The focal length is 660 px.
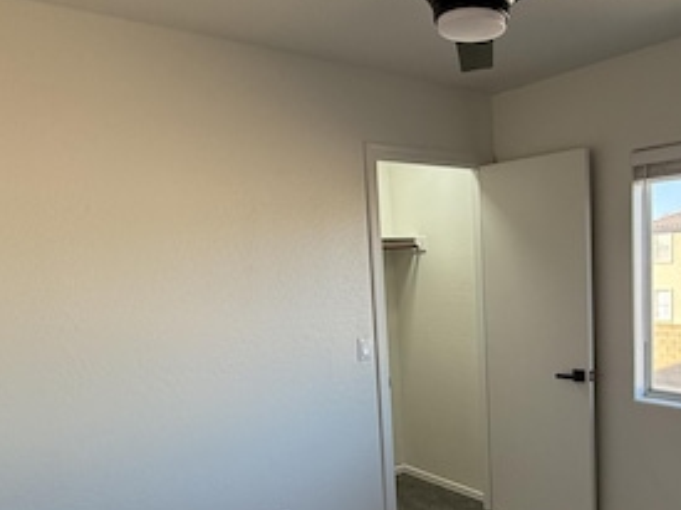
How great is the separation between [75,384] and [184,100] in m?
1.17

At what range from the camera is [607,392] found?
10.0 feet

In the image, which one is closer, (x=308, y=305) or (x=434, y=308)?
(x=308, y=305)

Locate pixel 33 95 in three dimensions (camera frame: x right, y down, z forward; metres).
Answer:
(-0.99, -0.52, 2.67)

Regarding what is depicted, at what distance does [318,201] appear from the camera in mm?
3179

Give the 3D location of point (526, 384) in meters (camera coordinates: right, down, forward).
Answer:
(1.02, 0.71, 3.43)

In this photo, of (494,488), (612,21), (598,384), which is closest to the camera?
(612,21)

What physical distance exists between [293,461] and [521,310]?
4.60 ft

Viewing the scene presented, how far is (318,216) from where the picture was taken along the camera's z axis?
318 cm

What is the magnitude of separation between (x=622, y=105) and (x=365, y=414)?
1.93 metres

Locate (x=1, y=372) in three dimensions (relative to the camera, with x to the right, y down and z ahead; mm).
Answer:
(-1104, 426, 2543)

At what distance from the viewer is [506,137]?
12.1 feet

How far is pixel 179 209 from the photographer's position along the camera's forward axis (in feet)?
9.48

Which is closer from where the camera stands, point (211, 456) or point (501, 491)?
point (211, 456)

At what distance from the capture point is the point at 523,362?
3.45 meters

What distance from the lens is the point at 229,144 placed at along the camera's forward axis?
3.01m

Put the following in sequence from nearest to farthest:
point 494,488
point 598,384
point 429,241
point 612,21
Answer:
point 612,21 → point 598,384 → point 494,488 → point 429,241

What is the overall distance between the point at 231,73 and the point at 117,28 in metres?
0.42

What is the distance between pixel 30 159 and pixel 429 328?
2571mm

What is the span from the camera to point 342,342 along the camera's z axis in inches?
127

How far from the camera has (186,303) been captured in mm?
2877

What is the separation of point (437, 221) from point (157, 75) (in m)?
1.99

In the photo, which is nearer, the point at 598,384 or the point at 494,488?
the point at 598,384
